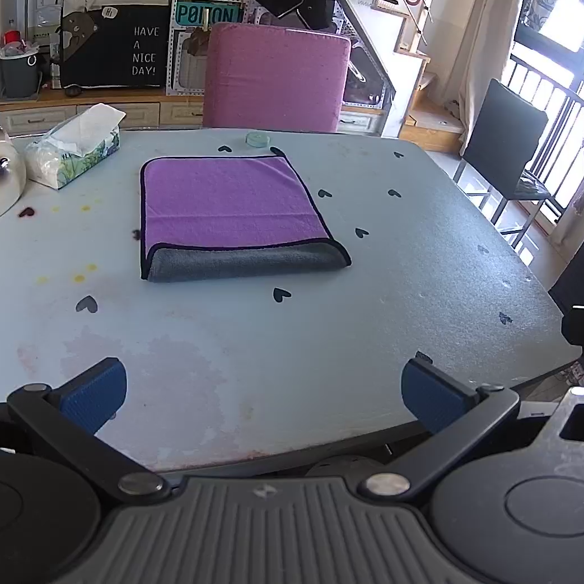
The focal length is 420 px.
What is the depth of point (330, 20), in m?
1.97
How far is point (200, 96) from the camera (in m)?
2.21
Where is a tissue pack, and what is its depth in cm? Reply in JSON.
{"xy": [79, 143], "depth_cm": 65.6}
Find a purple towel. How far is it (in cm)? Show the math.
Location: (213, 216)
Edges: (141, 219), (319, 214)
Size in the image = sqrt((319 - 141)**2 + (219 - 214)**2) = 178 px
Physical size ~ 29.0 cm
Depth = focal length * physical size / size in the image = 420 * 29.0 / 178 = 68.4 cm
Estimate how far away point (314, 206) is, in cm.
72.1
